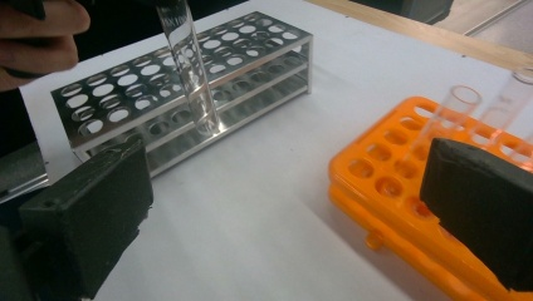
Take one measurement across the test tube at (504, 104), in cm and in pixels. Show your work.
Real span ≈ 1.5 cm
Opposite edges: (495, 98), (517, 114)
Span in the image = sqrt((517 - 495)^2 + (114 - 98)^2) = 27 px
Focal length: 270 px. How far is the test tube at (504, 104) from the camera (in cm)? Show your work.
Depth = focal length * real span / span in the image = 270 * 1.5 / 27 = 15.0 cm
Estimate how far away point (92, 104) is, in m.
0.232
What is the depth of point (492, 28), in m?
1.771
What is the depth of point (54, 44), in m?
0.171
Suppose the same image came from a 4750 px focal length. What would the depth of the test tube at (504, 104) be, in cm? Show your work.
Depth = focal length * real span / span in the image = 4750 * 1.5 / 27 = 263.9 cm
